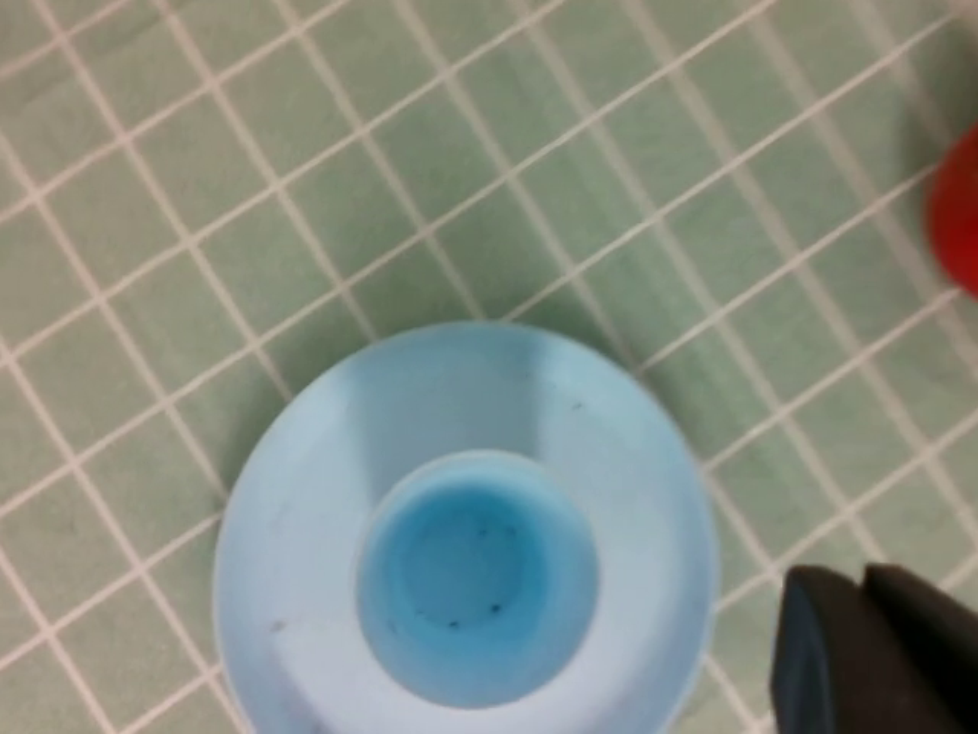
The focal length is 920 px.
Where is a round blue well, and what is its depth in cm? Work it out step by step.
Location: (474, 580)
Edge pixels: (396, 488), (554, 674)
Span in the image = √((554 − 396)² + (674 − 488)²) = 244 px
True span ≈ 9.8 cm
Depth = focal length × true span ÷ span in the image = 920 × 9.8 ÷ 244 = 37.0 cm
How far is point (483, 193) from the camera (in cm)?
39.8
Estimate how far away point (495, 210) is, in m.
0.40
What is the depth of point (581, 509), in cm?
38.1
